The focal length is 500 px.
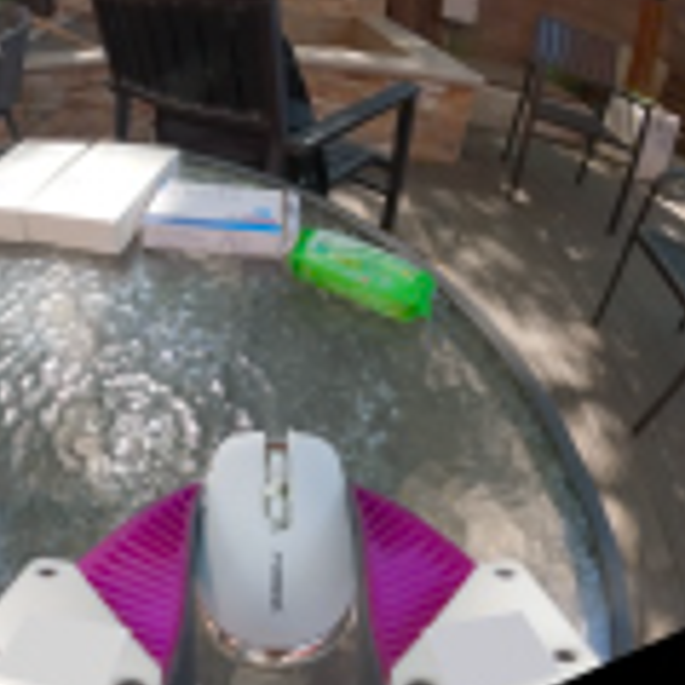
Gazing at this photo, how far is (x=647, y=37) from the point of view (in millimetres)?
2644

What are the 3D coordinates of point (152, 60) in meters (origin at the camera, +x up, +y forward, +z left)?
(0.519, 0.774, 0.337)

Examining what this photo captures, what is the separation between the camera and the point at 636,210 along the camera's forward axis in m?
2.41

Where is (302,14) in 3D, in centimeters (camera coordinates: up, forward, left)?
(245.4, 320.7, 22.7)

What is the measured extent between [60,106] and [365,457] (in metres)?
2.28

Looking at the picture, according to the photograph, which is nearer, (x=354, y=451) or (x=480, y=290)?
(x=354, y=451)

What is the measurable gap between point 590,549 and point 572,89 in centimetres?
421.1

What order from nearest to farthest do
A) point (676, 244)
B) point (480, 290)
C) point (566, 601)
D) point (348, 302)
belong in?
1. point (566, 601)
2. point (348, 302)
3. point (676, 244)
4. point (480, 290)

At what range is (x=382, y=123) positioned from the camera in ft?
6.88

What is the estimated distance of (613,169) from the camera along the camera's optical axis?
2.86m

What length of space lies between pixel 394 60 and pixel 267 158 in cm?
160.2

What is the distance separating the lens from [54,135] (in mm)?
1881

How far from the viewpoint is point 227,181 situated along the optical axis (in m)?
0.39

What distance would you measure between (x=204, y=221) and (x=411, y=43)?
8.979ft

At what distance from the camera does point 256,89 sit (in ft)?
2.34

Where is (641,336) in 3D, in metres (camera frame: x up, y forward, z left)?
(-0.001, 1.594, -1.099)

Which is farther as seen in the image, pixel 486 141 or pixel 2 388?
pixel 486 141

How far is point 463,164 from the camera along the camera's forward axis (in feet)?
7.76

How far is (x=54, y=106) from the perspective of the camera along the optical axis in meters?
1.79

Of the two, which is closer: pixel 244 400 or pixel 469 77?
pixel 244 400

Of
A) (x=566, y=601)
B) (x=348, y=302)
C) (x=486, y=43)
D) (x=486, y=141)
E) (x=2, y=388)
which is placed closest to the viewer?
(x=566, y=601)

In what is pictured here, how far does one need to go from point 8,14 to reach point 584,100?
13.109ft
